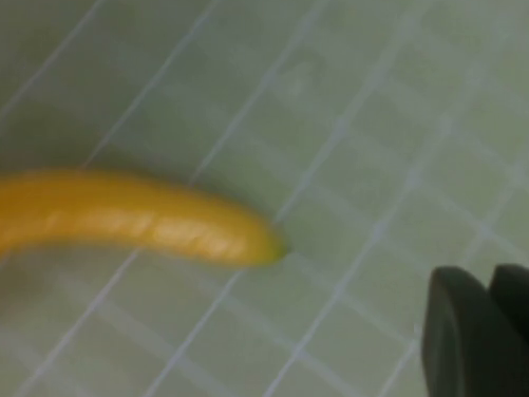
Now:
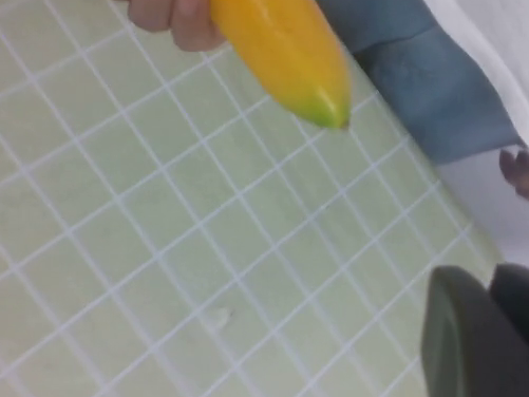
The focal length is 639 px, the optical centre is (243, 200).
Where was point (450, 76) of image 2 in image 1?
out of view
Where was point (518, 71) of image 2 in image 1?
out of view
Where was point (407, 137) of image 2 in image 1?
out of view
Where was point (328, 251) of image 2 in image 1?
out of view
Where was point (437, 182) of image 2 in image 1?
out of view
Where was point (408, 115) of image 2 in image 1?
out of view
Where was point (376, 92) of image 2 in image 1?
out of view
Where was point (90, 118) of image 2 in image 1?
out of view
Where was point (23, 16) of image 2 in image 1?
out of view
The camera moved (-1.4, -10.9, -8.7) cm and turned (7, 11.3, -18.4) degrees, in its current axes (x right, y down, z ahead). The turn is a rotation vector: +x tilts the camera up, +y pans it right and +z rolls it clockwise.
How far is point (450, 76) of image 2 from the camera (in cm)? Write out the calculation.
Same point in image 1: out of view, so can't triangulate
Depth ≈ 53.1 cm
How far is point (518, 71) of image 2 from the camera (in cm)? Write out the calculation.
Same point in image 1: out of view, so can't triangulate
Depth ≈ 46.6 cm
